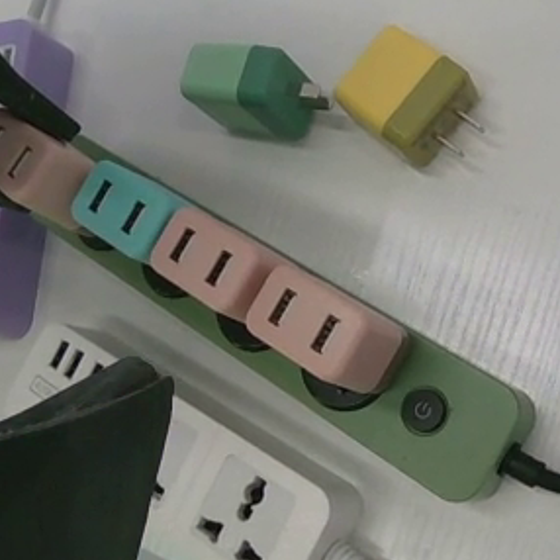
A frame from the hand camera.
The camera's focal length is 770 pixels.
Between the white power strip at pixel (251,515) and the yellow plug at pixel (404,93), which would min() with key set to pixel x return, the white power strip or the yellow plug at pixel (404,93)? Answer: the white power strip
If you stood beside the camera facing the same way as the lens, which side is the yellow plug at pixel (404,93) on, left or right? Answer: right
